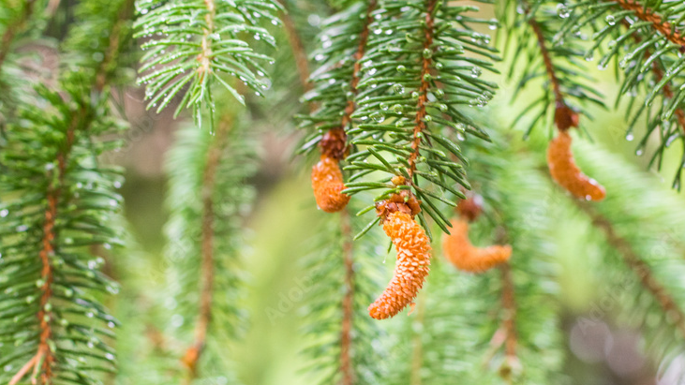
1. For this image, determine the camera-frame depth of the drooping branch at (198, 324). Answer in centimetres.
22.8 centimetres
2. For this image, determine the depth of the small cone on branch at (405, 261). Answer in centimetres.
12.7 centimetres
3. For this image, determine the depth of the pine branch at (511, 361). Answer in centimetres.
21.3 centimetres
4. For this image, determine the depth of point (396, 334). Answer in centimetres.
22.4 centimetres
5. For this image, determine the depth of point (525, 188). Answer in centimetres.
22.8 centimetres
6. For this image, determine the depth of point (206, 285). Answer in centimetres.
22.9 centimetres
